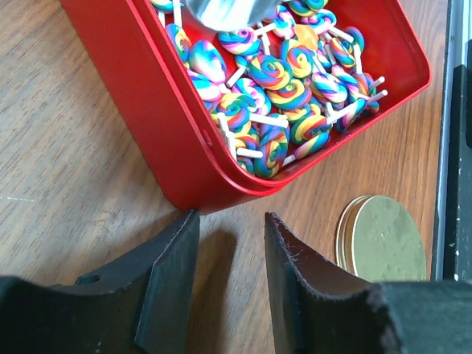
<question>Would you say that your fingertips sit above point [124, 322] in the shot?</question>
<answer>yes</answer>
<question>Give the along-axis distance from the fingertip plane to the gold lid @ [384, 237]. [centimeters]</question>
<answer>2.5 cm</answer>
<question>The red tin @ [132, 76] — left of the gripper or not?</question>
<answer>yes</answer>
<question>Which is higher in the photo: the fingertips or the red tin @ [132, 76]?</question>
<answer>the red tin @ [132, 76]</answer>
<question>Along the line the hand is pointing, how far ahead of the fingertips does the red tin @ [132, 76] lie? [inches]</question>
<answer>1.2 in</answer>
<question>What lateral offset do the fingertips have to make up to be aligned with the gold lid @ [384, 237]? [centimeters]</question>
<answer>10.1 cm right</answer>
